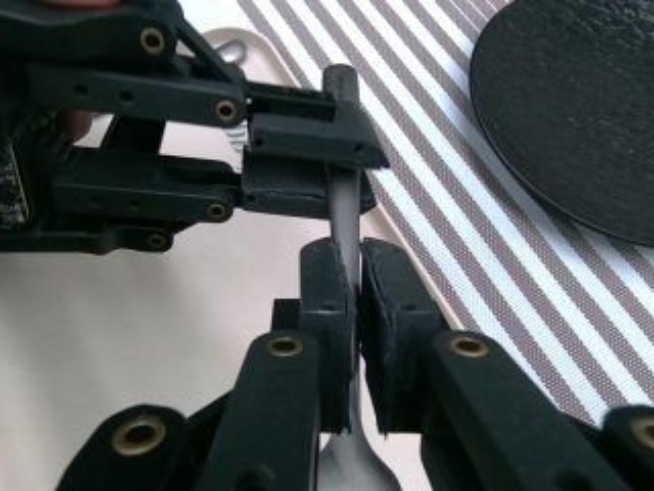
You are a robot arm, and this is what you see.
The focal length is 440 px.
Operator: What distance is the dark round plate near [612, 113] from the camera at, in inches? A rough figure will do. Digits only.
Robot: 12
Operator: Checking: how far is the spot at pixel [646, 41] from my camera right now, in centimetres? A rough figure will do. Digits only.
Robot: 31
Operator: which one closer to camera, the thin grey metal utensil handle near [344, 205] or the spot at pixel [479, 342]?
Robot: spot at pixel [479, 342]
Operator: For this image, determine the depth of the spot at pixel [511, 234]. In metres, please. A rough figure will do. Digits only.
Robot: 0.27
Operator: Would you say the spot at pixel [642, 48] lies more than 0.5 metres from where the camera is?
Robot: no
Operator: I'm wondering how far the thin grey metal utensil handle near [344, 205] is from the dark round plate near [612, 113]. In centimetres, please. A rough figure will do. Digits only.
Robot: 27
